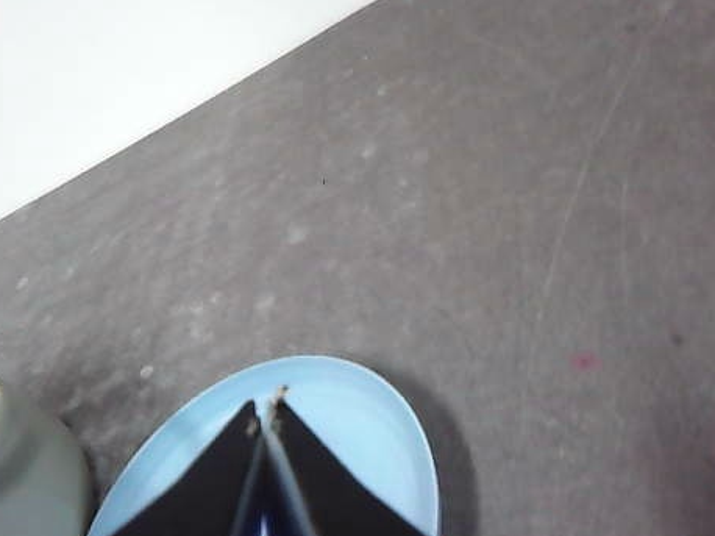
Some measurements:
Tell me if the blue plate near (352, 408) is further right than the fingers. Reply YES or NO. YES
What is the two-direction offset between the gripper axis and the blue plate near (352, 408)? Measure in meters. right: 0.045 m / down: 0.118 m
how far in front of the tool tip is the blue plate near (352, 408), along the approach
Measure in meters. 0.197 m
